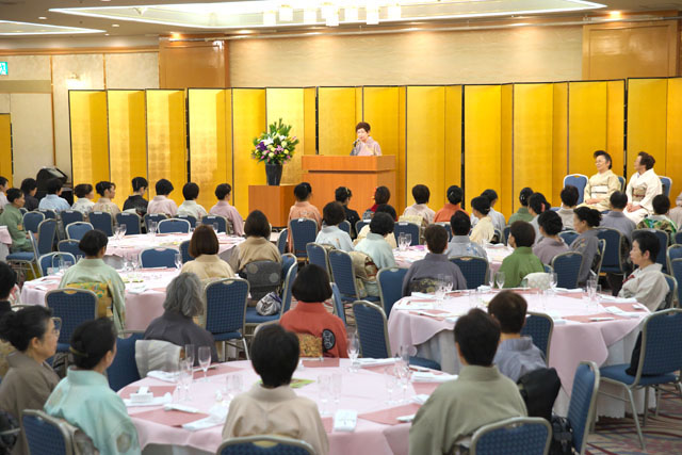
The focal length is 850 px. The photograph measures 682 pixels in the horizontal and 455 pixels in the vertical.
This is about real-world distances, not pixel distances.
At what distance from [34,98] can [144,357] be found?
17214 millimetres

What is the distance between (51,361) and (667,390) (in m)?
4.99

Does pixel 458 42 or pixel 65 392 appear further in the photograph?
pixel 458 42

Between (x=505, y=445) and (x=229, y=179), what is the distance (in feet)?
47.2

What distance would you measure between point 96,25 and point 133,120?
2044mm

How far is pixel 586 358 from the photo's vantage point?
226 inches

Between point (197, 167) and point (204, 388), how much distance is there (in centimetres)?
1321

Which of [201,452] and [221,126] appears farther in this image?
[221,126]

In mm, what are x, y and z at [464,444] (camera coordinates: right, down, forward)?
(485, 857, 3357)

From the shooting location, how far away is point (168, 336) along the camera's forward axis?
15.4ft

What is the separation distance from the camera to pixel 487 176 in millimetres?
15773

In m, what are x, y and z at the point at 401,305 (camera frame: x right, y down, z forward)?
(0.45, 0.58, 6.39)

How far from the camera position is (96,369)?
3584mm

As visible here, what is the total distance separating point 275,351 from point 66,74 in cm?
1821

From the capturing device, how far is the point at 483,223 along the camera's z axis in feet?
30.7

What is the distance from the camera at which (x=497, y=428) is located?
3258 millimetres

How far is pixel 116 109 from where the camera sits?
57.4ft

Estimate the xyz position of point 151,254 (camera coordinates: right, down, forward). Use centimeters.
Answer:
(-190, 27, 855)

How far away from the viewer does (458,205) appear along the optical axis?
10633mm

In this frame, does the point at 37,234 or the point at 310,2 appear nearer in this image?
the point at 37,234

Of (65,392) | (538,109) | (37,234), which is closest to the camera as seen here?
(65,392)

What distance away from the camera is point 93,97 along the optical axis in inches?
693

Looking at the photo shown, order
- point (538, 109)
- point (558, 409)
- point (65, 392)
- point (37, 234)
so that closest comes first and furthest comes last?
1. point (65, 392)
2. point (558, 409)
3. point (37, 234)
4. point (538, 109)
